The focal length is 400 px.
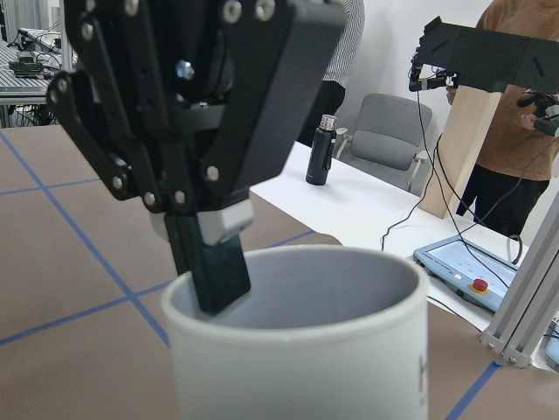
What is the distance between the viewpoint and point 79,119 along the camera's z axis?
192 millimetres

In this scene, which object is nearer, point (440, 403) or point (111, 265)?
point (440, 403)

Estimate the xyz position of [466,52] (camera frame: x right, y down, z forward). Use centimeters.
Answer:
(51.9, -43.6, 112.3)

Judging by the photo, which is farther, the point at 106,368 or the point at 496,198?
the point at 496,198

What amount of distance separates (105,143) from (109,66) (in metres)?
0.043

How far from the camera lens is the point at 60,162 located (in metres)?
0.957

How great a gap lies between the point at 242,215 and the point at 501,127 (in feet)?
5.005

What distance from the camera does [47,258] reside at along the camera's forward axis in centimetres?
63.3

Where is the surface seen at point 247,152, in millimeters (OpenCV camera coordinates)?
(-12, -20, 146)

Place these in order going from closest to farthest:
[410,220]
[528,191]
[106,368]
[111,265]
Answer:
[106,368], [111,265], [410,220], [528,191]

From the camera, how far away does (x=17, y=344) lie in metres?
0.480

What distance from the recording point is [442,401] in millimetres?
505

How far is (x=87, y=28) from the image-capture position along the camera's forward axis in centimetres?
16.1

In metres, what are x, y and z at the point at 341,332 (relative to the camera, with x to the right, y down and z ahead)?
(0.020, 0.042, 0.137)

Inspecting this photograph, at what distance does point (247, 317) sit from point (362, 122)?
259.0 centimetres

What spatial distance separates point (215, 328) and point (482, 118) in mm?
1206

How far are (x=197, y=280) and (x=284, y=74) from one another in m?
0.096

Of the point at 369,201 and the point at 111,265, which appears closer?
the point at 111,265

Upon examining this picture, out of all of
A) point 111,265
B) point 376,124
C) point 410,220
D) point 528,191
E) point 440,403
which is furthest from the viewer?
point 376,124

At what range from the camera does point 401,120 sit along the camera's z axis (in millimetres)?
2525

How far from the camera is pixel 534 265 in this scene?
1.741ft

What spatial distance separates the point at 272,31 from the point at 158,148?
7.3 centimetres

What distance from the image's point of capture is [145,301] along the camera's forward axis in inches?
22.90
